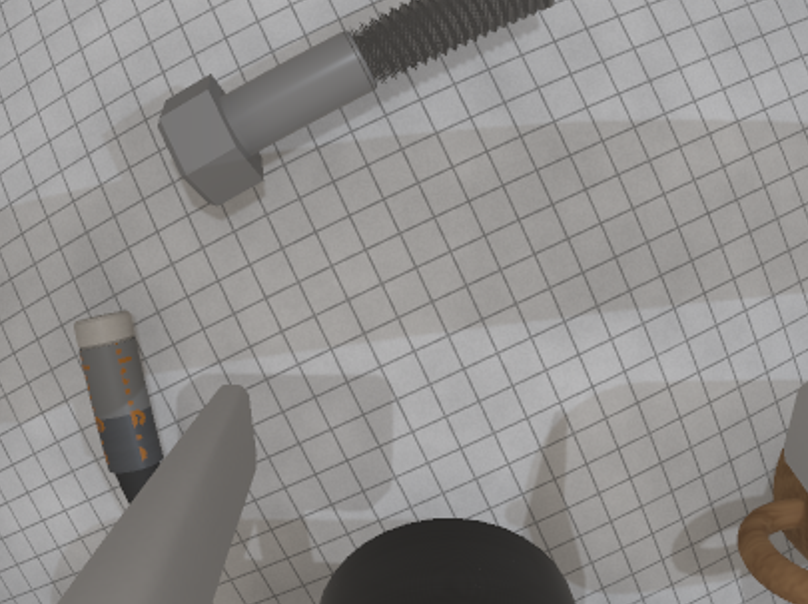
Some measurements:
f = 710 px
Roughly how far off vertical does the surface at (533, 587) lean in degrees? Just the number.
0
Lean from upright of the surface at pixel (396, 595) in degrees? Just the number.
0
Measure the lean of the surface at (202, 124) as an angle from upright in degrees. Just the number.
90
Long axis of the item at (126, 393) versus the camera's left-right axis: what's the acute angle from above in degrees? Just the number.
80
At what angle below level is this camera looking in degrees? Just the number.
84
